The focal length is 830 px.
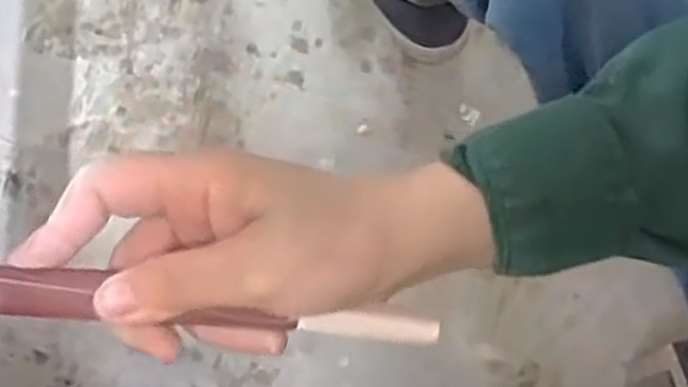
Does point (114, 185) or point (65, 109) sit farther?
point (65, 109)

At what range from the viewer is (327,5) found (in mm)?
842

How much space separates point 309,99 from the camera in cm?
81.5

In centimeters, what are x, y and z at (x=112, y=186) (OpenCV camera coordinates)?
(-8.4, -0.3, 30.6)

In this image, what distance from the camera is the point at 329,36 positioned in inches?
32.80

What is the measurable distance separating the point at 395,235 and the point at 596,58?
0.201 m

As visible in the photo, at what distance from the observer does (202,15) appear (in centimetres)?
84.4

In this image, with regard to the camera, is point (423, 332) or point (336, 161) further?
point (336, 161)

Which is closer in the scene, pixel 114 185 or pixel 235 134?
pixel 114 185

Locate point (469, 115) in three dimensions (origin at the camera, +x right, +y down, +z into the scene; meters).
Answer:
(0.122, -0.076, 0.806)

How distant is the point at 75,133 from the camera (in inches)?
31.80

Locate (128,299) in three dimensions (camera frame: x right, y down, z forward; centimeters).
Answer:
(-7.7, 3.7, 30.2)

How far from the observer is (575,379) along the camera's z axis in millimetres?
734

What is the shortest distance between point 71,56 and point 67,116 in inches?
2.72

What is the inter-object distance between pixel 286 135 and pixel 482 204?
1.683 feet

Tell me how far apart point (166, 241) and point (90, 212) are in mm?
33

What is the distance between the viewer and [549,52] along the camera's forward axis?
46.2 centimetres

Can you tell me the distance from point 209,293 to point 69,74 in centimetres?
60.2

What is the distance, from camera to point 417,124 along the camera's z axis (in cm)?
81.2

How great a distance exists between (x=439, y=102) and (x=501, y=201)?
0.518 meters

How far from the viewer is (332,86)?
0.820 meters
